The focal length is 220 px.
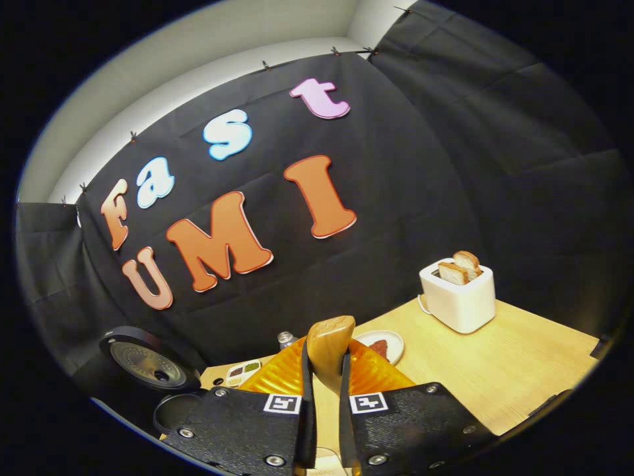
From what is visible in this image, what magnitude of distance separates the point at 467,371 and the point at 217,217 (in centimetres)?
86.1

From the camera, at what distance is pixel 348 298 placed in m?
0.715

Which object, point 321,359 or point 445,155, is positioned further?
point 445,155

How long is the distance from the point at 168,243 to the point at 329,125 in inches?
31.54

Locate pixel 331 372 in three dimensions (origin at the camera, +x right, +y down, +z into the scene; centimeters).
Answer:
(0.7, 8.6, 9.6)

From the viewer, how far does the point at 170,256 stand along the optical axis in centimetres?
68.3

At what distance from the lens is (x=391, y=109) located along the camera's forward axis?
665mm

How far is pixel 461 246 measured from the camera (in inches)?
27.91

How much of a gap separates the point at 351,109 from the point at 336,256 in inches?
25.32

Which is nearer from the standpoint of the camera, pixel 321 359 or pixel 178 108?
pixel 321 359

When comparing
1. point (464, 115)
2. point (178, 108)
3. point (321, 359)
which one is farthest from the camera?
point (178, 108)

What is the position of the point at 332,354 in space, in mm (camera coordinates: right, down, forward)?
(7, 68, 93)

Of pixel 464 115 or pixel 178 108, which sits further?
pixel 178 108

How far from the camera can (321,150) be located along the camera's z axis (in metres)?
0.676

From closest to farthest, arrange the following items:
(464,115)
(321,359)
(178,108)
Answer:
1. (321,359)
2. (464,115)
3. (178,108)

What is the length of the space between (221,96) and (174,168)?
16.34 inches

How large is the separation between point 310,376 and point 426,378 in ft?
1.352

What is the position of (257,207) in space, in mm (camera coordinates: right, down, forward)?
(-202, -118, 681)

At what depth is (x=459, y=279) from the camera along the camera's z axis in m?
0.374

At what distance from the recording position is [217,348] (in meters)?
0.723

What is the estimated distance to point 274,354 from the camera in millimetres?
725

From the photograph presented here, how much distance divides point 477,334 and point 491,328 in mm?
39

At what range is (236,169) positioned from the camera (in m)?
0.670
